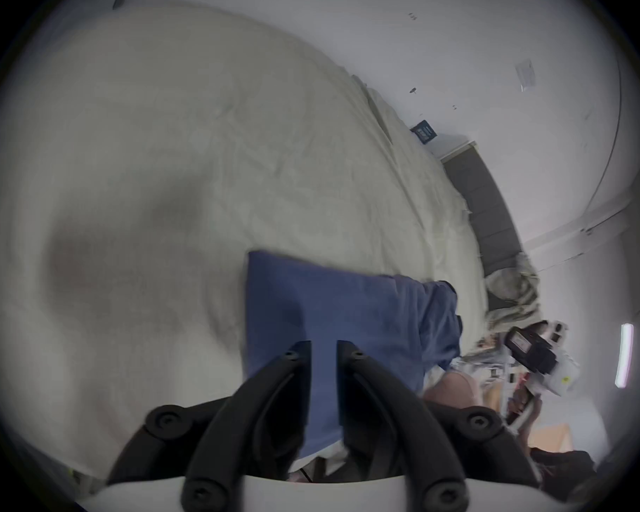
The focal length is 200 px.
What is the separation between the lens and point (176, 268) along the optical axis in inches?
4.28

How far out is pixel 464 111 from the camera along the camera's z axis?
2.678ft

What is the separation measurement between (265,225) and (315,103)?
0.914ft

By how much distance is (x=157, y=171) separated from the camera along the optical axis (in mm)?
110

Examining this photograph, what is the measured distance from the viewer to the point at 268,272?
152 millimetres

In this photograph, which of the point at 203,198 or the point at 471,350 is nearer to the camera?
the point at 203,198

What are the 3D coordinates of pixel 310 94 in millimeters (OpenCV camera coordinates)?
(-18, -298, 290)

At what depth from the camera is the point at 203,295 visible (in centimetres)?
11.8

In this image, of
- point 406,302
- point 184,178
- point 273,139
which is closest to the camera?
point 184,178

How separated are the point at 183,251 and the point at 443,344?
1.329ft

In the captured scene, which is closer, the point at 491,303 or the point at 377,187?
the point at 377,187

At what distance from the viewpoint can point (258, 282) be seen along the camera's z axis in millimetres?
146

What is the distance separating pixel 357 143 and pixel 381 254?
0.213m

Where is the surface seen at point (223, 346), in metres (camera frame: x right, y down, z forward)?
(-0.065, 0.061, 0.117)

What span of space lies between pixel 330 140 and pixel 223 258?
0.787ft

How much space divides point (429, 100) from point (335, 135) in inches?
41.45

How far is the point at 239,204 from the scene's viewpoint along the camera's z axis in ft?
0.498

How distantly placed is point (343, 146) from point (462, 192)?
114.8 cm

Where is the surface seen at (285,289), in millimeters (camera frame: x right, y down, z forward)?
(-28, 27, 157)

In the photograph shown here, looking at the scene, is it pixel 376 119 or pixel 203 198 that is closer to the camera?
pixel 203 198

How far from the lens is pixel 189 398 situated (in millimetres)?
90

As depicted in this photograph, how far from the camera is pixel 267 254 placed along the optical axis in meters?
0.155

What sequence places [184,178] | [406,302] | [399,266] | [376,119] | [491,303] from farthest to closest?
[491,303] → [376,119] → [399,266] → [406,302] → [184,178]
